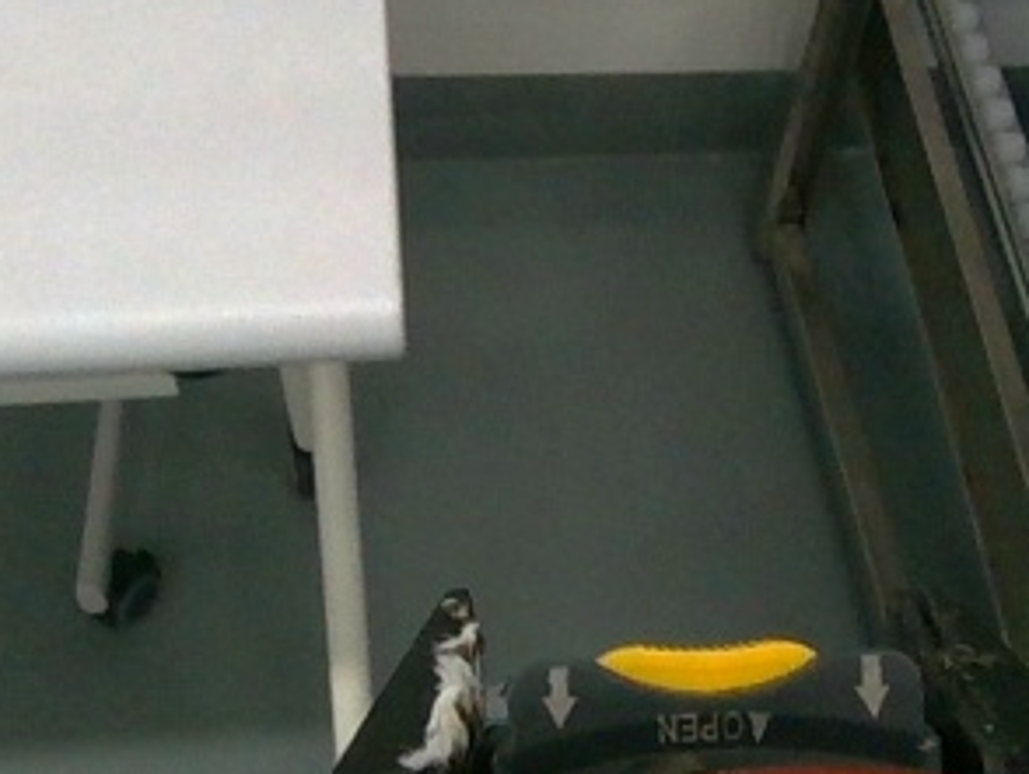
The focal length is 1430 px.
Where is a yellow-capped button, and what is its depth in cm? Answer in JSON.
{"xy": [743, 667], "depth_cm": 8.8}
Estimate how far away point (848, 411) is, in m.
1.23
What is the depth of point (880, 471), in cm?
125.4
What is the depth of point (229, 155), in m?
0.47
